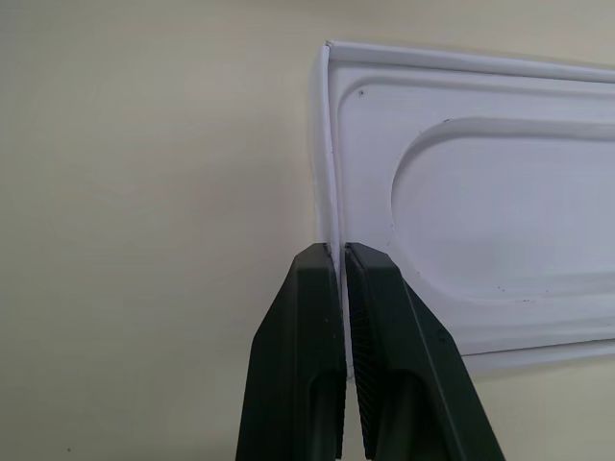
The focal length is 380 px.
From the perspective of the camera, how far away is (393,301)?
69 mm

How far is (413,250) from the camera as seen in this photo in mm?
110

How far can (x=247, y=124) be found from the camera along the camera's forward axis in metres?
0.11

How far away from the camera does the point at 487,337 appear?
0.11m

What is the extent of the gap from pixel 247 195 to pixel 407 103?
55mm

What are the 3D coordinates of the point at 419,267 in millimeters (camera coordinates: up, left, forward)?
(-11, -33, 108)

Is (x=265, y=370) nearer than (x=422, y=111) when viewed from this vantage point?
Yes

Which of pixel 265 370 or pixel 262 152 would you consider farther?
pixel 262 152

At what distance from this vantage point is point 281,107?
0.11 m

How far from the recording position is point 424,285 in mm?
106

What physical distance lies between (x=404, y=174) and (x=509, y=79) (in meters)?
0.05

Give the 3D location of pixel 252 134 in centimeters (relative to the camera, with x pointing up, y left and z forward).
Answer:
(2.8, 1.5, 11.0)

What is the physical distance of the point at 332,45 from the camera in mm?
113

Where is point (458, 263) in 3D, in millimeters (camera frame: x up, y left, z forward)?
(-10, -46, 112)

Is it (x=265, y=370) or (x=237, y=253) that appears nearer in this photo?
(x=265, y=370)

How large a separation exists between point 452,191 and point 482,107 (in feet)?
0.10

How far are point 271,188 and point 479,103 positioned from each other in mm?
72

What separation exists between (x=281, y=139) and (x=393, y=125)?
0.03 metres

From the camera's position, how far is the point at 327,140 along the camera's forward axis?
0.11 meters

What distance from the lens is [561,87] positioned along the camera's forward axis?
0.13 m
